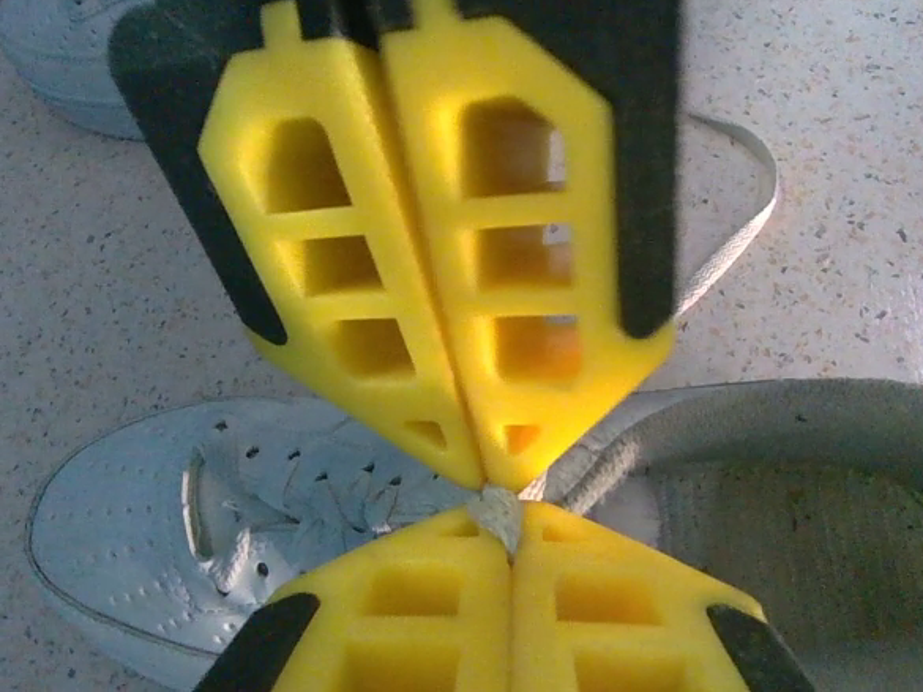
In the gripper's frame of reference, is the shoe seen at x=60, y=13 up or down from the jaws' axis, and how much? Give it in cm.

up: 6.9 cm

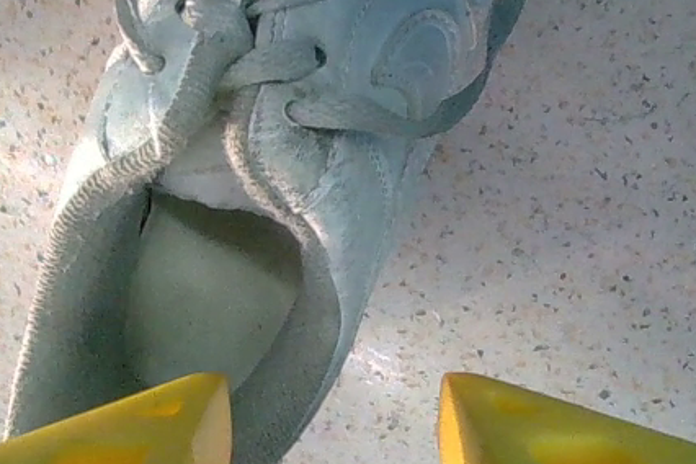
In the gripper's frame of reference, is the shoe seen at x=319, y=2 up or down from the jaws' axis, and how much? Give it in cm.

up: 4.6 cm

